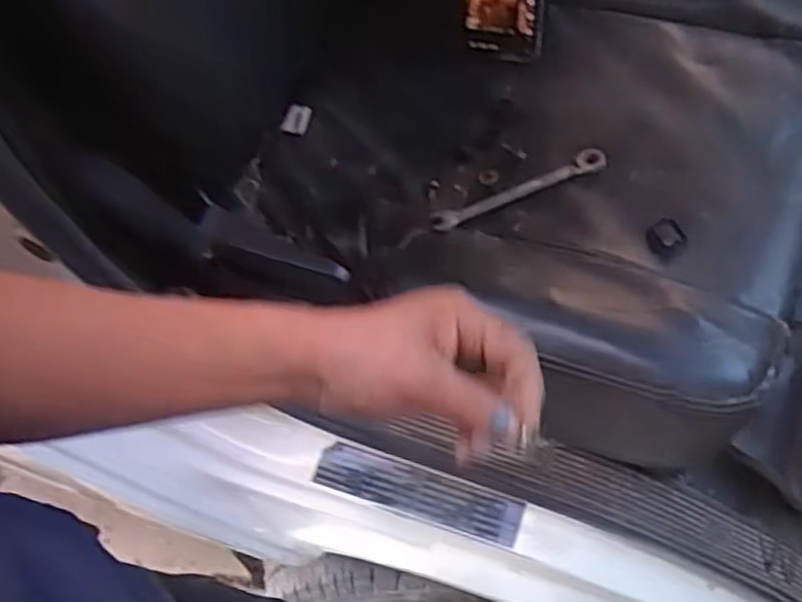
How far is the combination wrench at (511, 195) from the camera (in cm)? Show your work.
Edges: (432, 224), (606, 155)
Actual size across the view: about 16.1 cm
Size in pixels = sqrt((606 - 432)^2 + (224 - 155)^2) = 187 px
Focal length: about 760 px
Distance = focal length * actual size / size in pixels = 760 * 16.1 / 187 = 65.4 cm
